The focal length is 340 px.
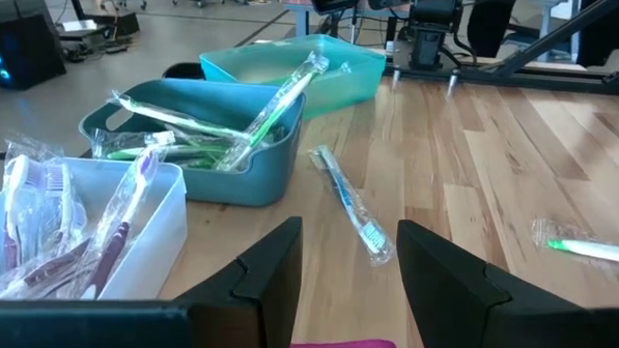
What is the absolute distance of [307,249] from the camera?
300 millimetres

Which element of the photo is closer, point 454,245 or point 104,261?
point 454,245

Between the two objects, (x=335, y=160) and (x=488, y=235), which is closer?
(x=488, y=235)

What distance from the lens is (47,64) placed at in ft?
9.875

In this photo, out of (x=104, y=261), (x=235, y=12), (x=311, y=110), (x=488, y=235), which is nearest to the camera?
(x=104, y=261)

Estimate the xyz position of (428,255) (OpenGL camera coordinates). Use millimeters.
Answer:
(29, -20, -79)

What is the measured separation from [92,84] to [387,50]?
3086 millimetres

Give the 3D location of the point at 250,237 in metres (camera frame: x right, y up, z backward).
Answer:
(-0.054, -0.059, -0.311)

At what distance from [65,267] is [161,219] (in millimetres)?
65

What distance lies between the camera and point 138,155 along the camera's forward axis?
276 mm

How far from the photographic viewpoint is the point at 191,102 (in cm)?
42.7

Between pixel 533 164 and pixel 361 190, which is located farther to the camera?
pixel 533 164

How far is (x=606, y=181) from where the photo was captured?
1.259ft

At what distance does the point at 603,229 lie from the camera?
0.319 metres

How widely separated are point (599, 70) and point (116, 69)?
369.9 centimetres

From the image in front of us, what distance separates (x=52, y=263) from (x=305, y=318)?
171 mm

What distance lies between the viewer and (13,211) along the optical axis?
0.802ft

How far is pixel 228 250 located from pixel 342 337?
125 millimetres

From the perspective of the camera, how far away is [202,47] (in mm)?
3931

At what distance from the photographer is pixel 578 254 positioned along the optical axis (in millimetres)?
293

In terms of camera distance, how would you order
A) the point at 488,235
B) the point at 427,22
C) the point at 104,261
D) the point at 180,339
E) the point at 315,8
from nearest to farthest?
the point at 180,339 < the point at 104,261 < the point at 315,8 < the point at 488,235 < the point at 427,22

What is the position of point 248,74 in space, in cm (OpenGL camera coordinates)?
(-11.0, 18.1, -61.5)

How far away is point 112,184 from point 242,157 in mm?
123
